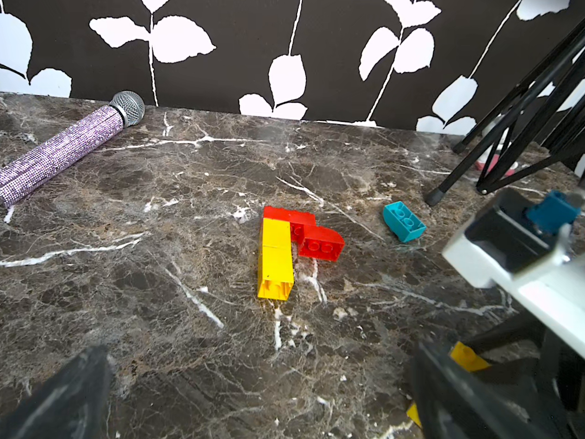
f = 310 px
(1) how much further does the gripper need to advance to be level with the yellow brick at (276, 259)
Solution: Roughly 191 mm
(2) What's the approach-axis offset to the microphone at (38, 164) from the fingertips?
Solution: Roughly 269 mm
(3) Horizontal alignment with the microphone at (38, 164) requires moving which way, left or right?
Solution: Left
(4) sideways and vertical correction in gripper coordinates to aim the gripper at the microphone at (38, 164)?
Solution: Left 251 mm, then down 60 mm
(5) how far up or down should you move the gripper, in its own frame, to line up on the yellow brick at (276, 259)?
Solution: Down 125 mm
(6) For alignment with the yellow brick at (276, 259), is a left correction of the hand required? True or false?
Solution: False
